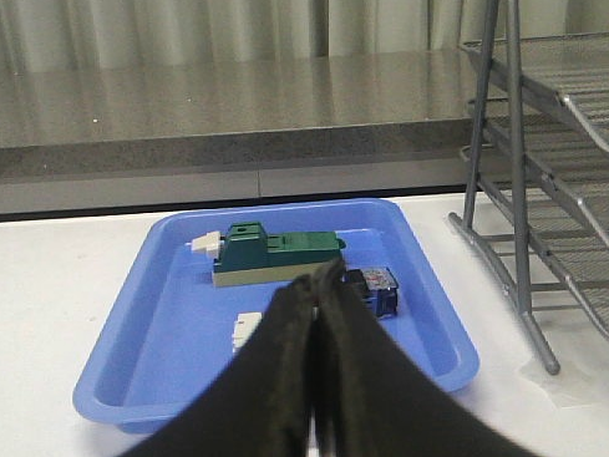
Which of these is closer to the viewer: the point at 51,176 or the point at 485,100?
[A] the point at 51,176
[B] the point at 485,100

[B] the point at 485,100

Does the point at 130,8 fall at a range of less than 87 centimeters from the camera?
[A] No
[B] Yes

[A] No

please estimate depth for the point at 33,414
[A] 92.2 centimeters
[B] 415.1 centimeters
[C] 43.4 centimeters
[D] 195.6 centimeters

[C] 43.4 centimeters

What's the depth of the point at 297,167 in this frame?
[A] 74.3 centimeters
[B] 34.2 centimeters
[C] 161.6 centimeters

[A] 74.3 centimeters

